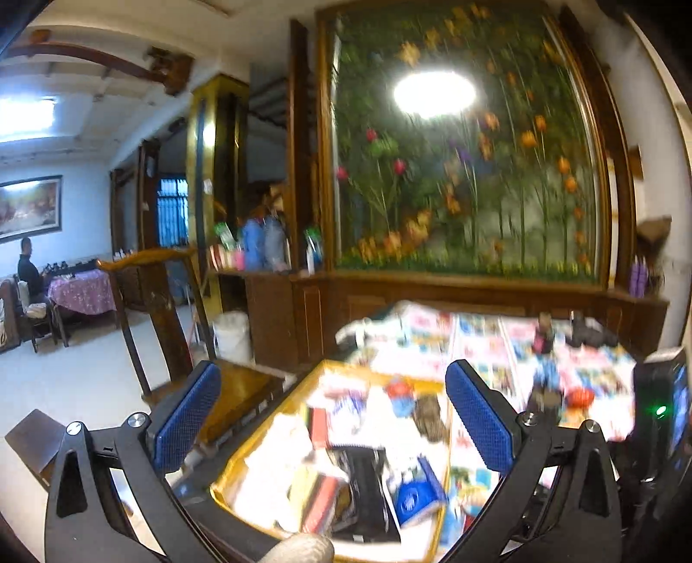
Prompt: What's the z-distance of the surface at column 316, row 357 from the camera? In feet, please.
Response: Roughly 5.9 feet.

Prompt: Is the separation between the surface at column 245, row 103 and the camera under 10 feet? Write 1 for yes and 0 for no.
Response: 1

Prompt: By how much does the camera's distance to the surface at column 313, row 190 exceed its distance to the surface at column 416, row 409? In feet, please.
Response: Roughly 5.0 feet.

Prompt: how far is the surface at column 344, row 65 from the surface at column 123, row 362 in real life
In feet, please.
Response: Roughly 9.9 feet.

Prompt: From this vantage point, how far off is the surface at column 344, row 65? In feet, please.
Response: Roughly 4.6 feet.

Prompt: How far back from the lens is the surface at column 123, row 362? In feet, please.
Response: Roughly 6.0 feet.

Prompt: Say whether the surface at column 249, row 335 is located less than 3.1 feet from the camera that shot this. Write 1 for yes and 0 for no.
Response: 0

